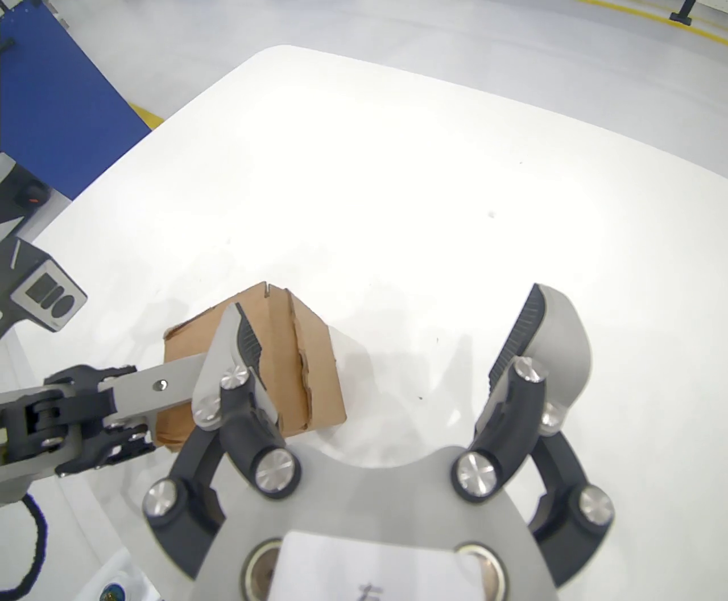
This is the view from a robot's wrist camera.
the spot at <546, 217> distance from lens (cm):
26
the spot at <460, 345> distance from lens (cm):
22
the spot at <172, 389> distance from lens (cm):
14
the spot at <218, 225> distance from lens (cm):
31
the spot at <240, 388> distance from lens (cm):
8
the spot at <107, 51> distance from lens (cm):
256
